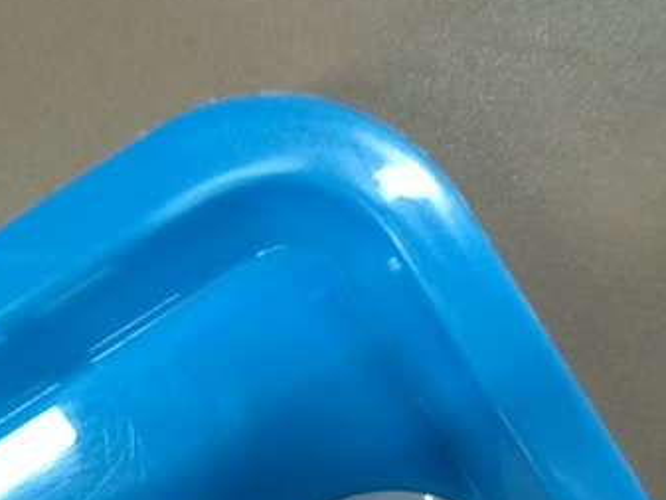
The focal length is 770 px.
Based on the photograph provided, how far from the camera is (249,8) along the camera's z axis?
0.529 feet

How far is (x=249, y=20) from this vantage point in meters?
0.161

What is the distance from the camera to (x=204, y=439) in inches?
6.17

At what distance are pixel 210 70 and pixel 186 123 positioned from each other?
37 millimetres

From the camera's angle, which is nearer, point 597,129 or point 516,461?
point 516,461

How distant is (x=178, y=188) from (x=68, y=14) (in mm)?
58

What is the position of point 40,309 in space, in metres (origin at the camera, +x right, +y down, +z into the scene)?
(-0.048, 0.010, 0.130)

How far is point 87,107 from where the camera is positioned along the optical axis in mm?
162

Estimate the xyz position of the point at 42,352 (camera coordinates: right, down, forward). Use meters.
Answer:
(-0.053, 0.019, 0.144)

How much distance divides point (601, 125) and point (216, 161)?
0.082 m

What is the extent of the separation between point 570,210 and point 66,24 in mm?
109

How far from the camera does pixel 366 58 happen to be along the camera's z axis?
0.526 feet

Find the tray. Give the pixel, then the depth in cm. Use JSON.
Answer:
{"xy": [585, 433], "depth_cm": 12.5}

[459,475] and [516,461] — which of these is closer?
[516,461]

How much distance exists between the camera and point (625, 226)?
0.158 metres

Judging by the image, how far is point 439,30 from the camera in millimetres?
160

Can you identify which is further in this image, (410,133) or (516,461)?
(410,133)

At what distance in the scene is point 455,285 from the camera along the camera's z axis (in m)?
0.126
